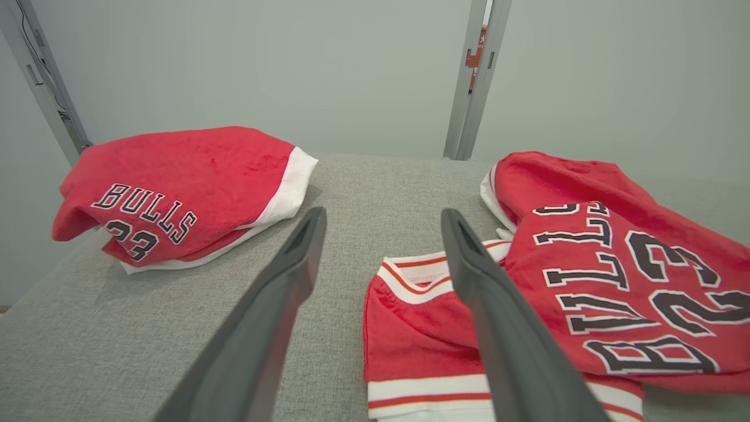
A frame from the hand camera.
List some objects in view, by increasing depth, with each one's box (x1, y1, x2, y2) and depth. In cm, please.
- red basketball jersey: [363, 241, 643, 422], 16.6 cm
- red basketball jersey: [480, 152, 750, 394], 19.3 cm
- red basketball jersey: [52, 127, 317, 273], 21.6 cm

